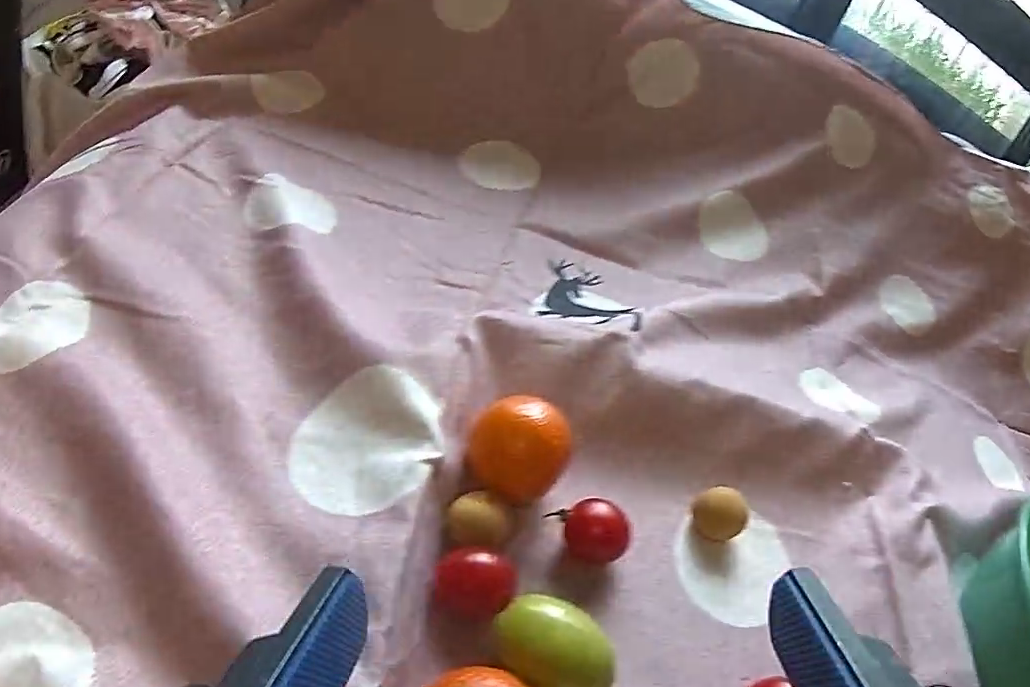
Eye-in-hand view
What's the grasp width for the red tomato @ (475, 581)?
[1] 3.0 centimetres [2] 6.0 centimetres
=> 1
